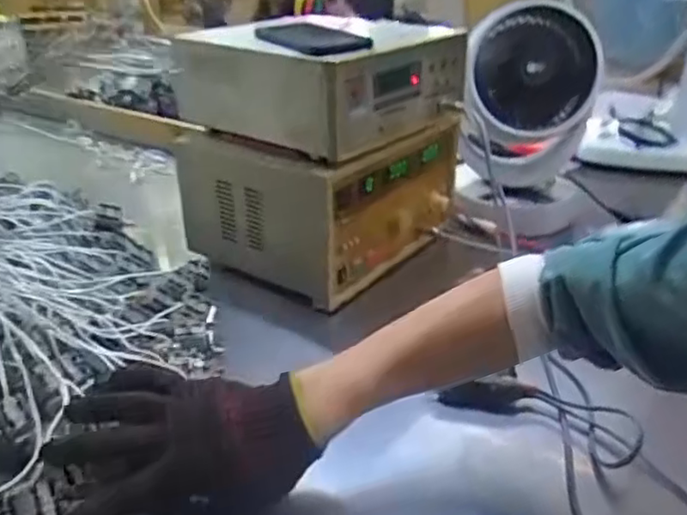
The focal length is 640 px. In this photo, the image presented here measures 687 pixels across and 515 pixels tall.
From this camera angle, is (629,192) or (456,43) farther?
(629,192)

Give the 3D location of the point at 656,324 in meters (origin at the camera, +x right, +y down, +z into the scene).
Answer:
(0.187, 0.040, 0.386)

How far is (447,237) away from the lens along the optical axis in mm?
917

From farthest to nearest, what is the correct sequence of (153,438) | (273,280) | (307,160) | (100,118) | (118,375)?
(100,118) > (273,280) > (307,160) > (118,375) > (153,438)

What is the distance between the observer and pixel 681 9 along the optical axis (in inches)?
48.12

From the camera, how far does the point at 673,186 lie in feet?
3.870

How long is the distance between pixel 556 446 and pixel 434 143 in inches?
17.33

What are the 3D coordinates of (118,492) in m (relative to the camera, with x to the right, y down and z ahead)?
(-0.166, 0.173, 0.472)

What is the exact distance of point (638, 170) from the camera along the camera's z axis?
1202 mm

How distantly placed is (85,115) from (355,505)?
1142 millimetres

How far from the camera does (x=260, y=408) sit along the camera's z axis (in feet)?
1.598

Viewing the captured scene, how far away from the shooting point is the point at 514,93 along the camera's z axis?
1.029 m

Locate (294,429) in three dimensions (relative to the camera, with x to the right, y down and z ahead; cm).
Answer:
(-3.7, 13.1, 48.8)

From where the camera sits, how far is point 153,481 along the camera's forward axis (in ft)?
1.570

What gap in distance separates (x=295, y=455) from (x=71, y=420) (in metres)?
0.176

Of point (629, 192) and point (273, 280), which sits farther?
point (629, 192)

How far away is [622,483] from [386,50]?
0.509 m

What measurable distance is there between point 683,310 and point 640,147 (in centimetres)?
91.9

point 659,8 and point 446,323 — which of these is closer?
point 446,323

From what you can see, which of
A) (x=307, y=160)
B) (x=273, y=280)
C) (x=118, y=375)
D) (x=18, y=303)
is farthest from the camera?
(x=273, y=280)

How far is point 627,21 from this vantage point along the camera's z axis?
1.173m

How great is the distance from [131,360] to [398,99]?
0.429 m

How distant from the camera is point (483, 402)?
629mm
